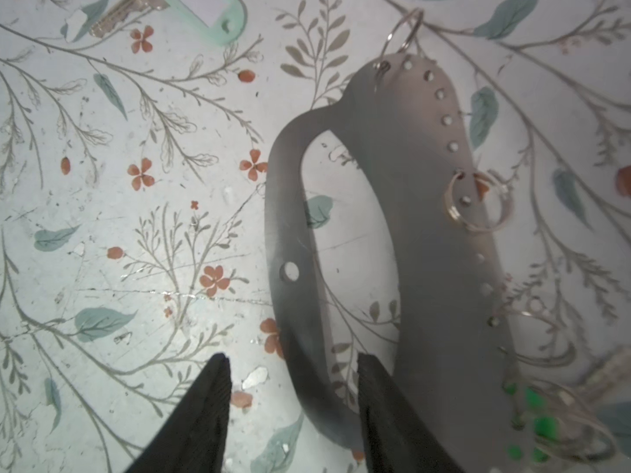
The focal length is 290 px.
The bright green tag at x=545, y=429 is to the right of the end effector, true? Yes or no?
Yes.
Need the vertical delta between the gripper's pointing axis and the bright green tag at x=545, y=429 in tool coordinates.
25 millimetres down.
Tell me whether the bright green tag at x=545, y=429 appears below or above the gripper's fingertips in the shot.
Below.
